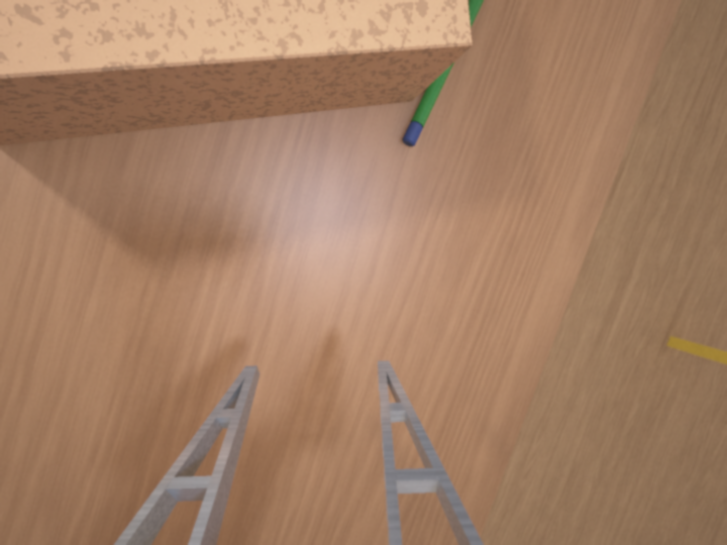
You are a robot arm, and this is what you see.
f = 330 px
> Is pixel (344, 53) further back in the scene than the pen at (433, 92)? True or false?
False.
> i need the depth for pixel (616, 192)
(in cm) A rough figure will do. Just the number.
124
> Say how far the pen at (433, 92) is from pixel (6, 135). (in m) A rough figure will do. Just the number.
0.21
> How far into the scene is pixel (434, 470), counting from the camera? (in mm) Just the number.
101
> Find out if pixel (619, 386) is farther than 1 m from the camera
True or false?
True.
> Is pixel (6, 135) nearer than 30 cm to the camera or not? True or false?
True.
